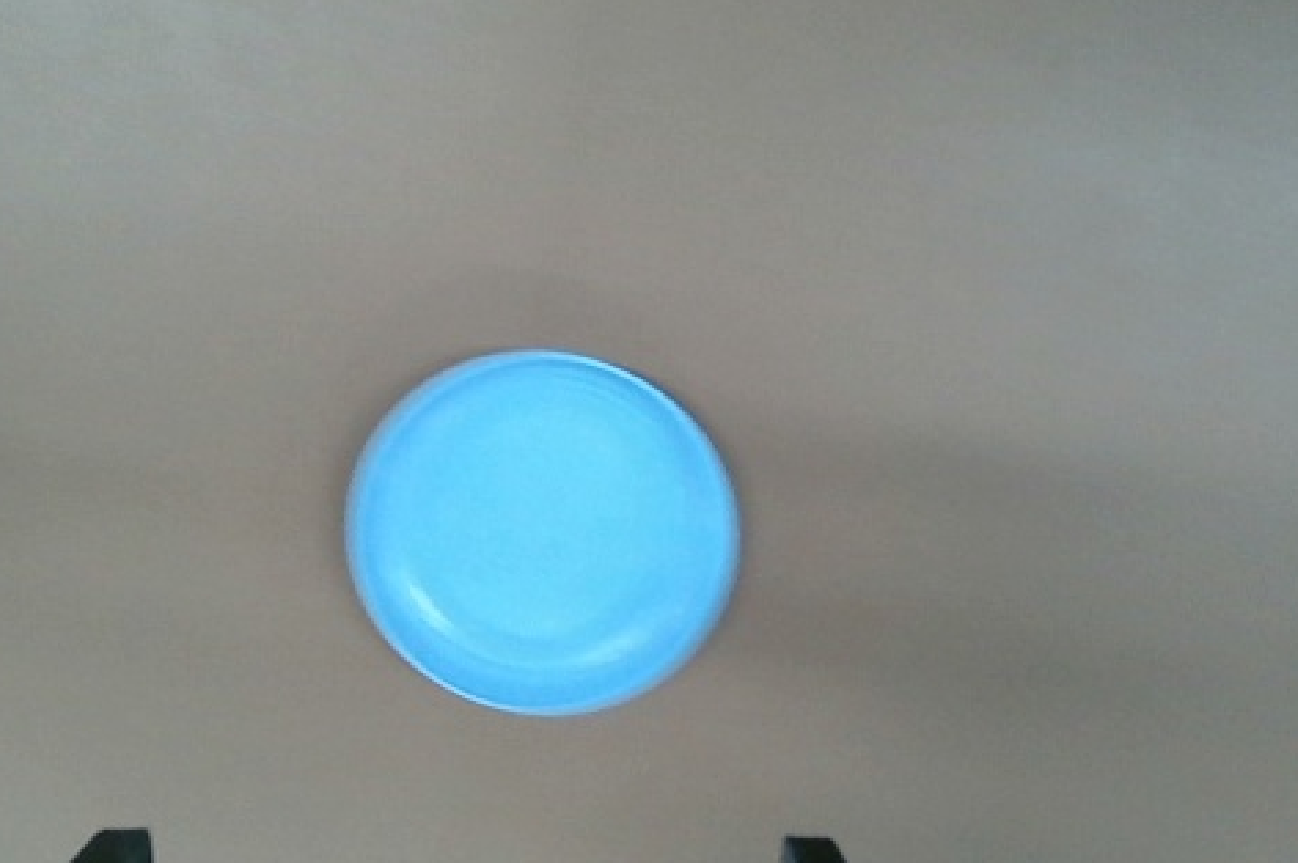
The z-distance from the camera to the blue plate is 570 mm.
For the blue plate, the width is 205 mm.
